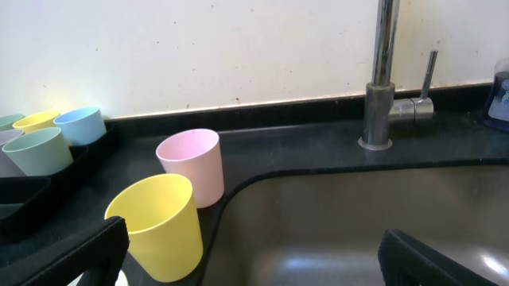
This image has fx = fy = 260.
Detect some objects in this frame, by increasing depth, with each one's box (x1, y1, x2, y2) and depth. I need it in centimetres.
yellow cup: [105, 174, 203, 282], 27.3 cm
black tray: [0, 127, 119, 242], 33.4 cm
light purple cup: [156, 129, 224, 208], 35.0 cm
metal faucet: [358, 0, 437, 150], 37.1 cm
light green cup: [2, 127, 73, 176], 38.8 cm
dark soap bottle: [483, 58, 509, 131], 40.3 cm
metal sink: [202, 166, 509, 286], 42.3 cm
light blue cup: [53, 107, 107, 145], 46.7 cm
yellow cup: [13, 111, 60, 133], 50.2 cm

